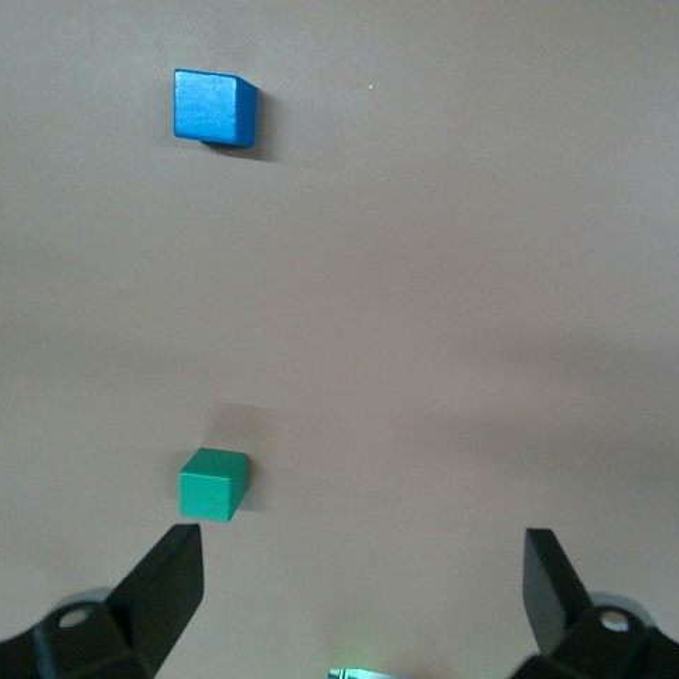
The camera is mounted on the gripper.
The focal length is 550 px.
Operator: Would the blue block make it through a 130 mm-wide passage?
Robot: Yes.
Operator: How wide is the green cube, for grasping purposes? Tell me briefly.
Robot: roughly 66 mm
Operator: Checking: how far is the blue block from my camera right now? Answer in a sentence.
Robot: I'd say 417 mm.
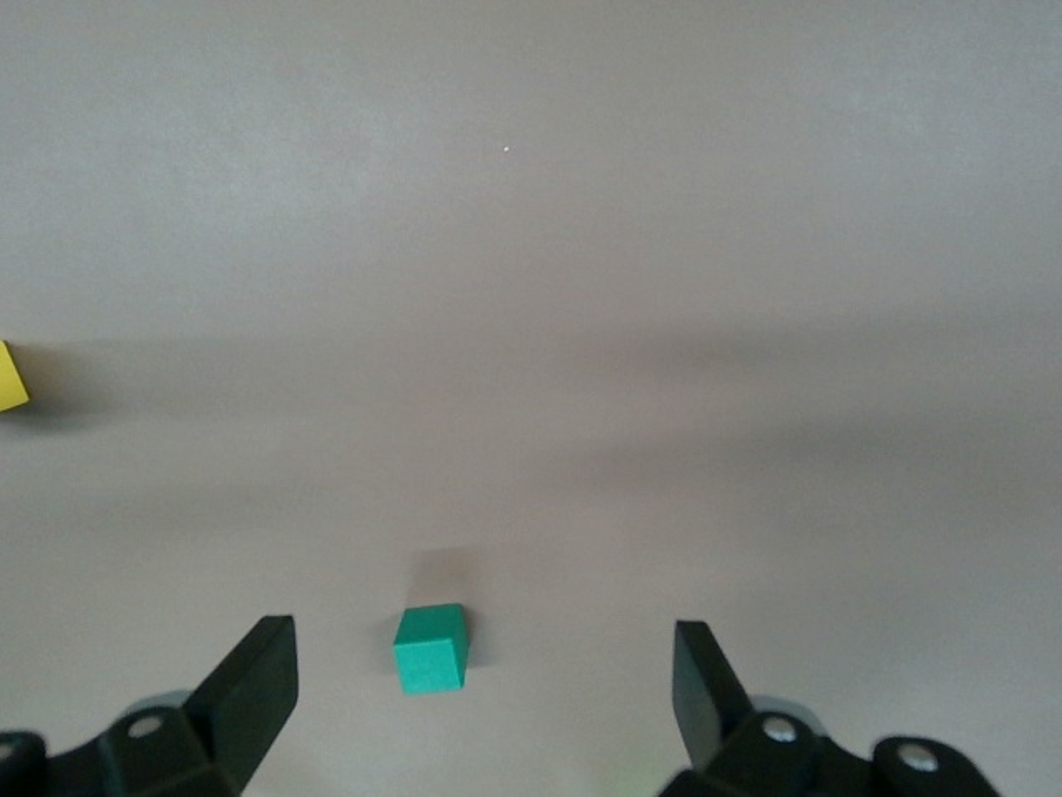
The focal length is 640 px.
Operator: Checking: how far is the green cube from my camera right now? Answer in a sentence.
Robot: I'd say 500 mm.
